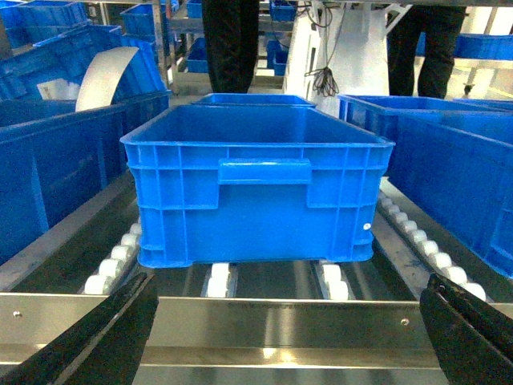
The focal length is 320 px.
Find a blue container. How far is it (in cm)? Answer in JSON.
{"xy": [280, 188], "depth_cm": 38.4}
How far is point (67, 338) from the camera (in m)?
0.07
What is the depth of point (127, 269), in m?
0.45
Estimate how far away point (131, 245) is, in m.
0.49
